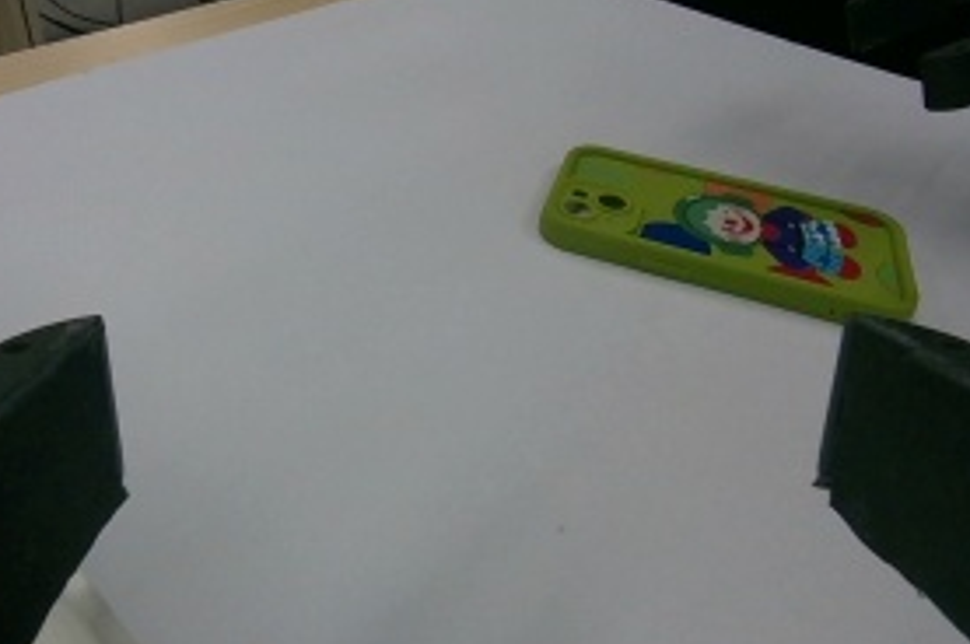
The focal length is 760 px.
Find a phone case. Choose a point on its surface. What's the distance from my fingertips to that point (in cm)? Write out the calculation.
Where the fingertips would meet: pixel (471, 342), depth ≈ 11.4 cm
Phone case: pixel (800, 250), depth ≈ 32.9 cm
Forward = object depth - fingertip depth = 32.9 - 11.4 = 21.5 cm
Right of the fingertips ≈ 16.2 cm
Down from the fingertips ≈ -2.6 cm
Total distance = sqrt(forward^2 + right^2 + down^2) = sqrt(21.5^2 + 16.2^2 + (-2.6)^2) = 27.0 cm
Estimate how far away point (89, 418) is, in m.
0.09
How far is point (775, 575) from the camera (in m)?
0.22
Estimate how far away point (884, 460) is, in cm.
8.3
